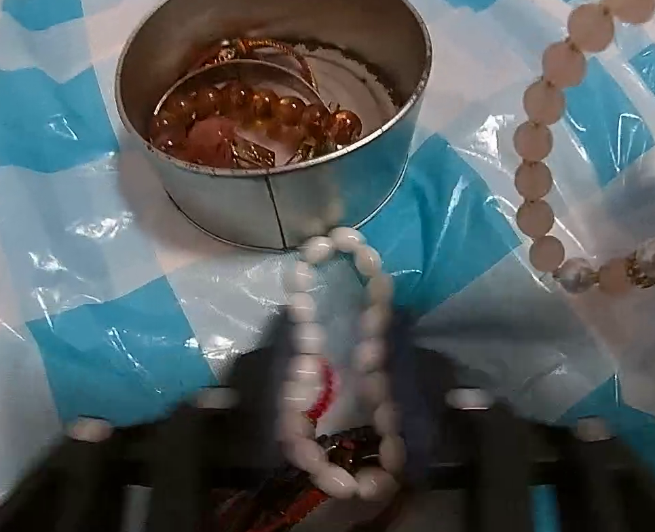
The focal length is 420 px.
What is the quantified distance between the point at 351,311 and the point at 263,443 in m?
0.06

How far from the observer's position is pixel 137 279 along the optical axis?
129 millimetres

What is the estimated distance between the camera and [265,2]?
0.14m

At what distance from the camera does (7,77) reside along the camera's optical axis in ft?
0.41

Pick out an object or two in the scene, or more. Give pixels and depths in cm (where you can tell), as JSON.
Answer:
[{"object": "pale pink bead bracelet", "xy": [643, 125]}, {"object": "round metal tin", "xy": [271, 112], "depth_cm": 13.9}, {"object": "white bead bracelet", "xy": [339, 369]}]

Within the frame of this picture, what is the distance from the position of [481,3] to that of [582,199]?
11.8 cm

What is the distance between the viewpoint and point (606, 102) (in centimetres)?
15.5

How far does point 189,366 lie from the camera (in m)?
0.12

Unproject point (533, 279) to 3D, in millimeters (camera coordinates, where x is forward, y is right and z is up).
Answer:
(125, 67, -6)

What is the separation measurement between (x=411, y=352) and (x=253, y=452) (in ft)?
0.15

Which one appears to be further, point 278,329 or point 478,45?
point 478,45

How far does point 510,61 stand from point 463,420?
0.499 ft

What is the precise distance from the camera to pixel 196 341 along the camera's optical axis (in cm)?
12.5

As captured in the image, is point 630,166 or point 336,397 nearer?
point 336,397

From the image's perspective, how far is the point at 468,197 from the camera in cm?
13.5

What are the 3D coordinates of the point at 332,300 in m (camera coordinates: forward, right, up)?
(0.132, 0.001, -0.011)

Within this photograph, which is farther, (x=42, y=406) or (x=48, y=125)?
(x=48, y=125)

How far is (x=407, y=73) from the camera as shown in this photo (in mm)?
133
